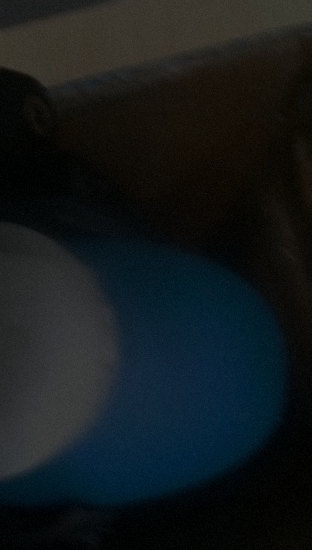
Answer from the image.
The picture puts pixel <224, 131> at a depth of 11cm.
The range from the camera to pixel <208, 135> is 11cm.
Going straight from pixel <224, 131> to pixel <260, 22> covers 25cm.
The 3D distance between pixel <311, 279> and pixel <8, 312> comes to 10cm.
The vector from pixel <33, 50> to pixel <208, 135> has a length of 27cm.
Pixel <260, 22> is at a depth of 31cm.
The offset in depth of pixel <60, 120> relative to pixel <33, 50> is -24cm.
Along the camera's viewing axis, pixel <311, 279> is 13cm out.
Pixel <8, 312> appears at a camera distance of 6cm.
